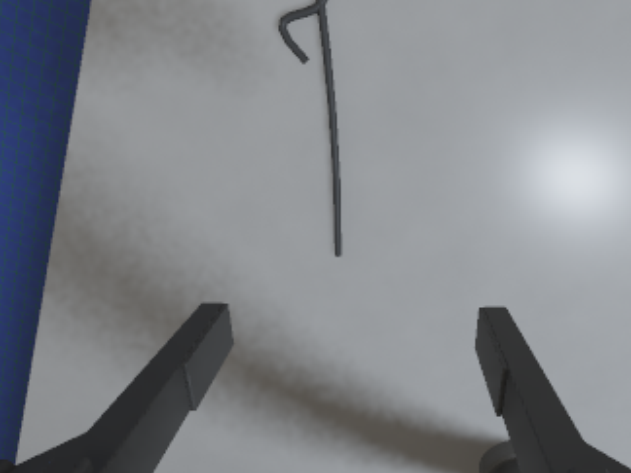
Seen from the camera, the spot at pixel (x=433, y=244) lies at a depth of thirty-six centimetres.
Along the depth axis, the spot at pixel (x=355, y=372) lies beyond the spot at pixel (x=409, y=37) by fourteen centimetres.
The distance between the lens and the spot at pixel (x=610, y=88) is twenty-eight centimetres.
As for the spot at pixel (x=201, y=26) and the spot at pixel (x=49, y=160), the farther away is the spot at pixel (x=49, y=160).
The estimated depth of the spot at pixel (x=152, y=10) from the camera is thirty-two centimetres.
The estimated distance from the spot at pixel (x=433, y=244) to the spot at pixel (x=152, y=10) is twenty-nine centimetres.
